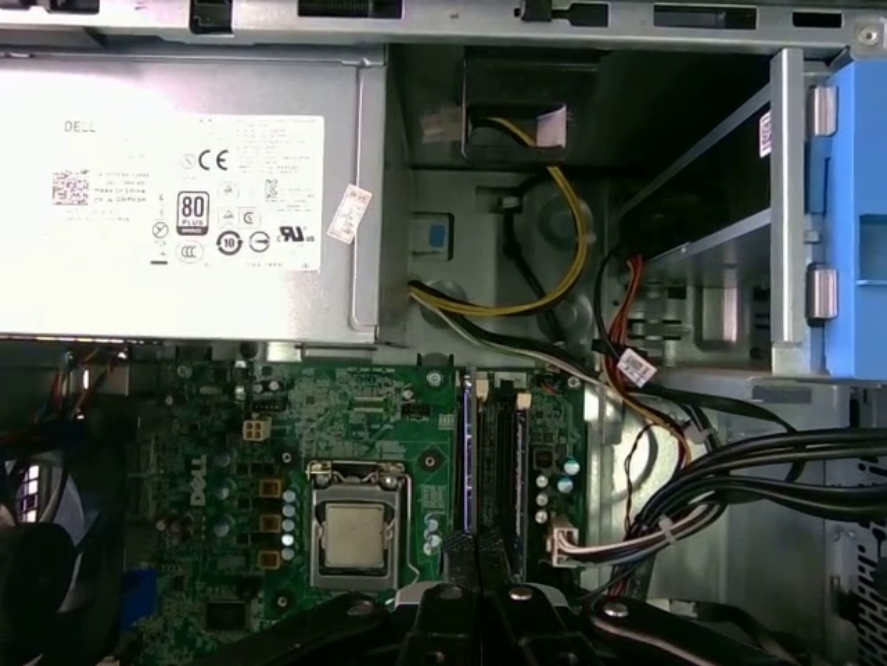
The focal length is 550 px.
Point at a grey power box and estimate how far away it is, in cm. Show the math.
Location: (180, 186)
Edges: (202, 339), (204, 49)
Apparent size = √((204 - 202)² + (339 - 49)²) = 290 px
Real size ≈ 7.9 cm
Distance from the camera = focal length × real size / apparent size = 550 × 7.9 / 290 = 15.0 cm
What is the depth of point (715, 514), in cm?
21.7
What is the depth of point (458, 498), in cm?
28.1
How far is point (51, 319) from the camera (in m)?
0.148
